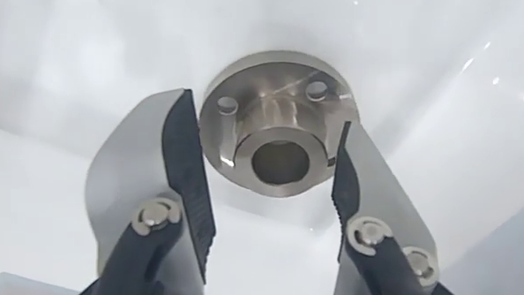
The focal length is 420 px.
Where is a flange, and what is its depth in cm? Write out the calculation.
Position in the image: (275, 114)
Opposite edges: (243, 187), (307, 56)
Apparent span = sqrt((307 - 243)^2 + (187 - 56)^2) = 146 px
Real span: about 4.9 cm
Depth = focal length * real span / apparent span = 420 * 4.9 / 146 = 14.1 cm
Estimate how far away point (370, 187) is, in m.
0.11
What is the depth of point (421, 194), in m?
0.17
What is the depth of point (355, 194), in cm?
10.6
